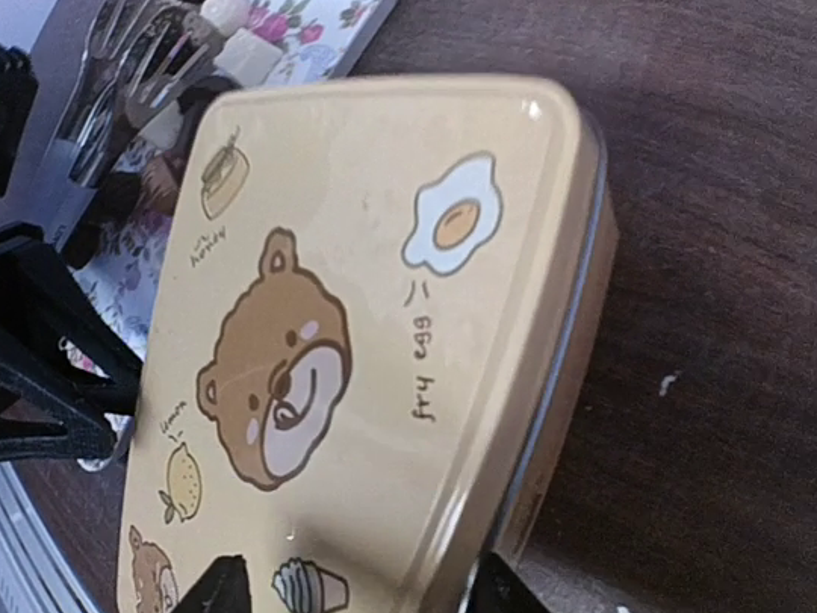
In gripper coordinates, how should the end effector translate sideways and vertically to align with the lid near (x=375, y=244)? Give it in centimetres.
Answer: Go 0.4 cm to the right and 5.8 cm up.
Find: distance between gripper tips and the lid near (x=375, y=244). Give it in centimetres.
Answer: Estimated at 6.7 cm.
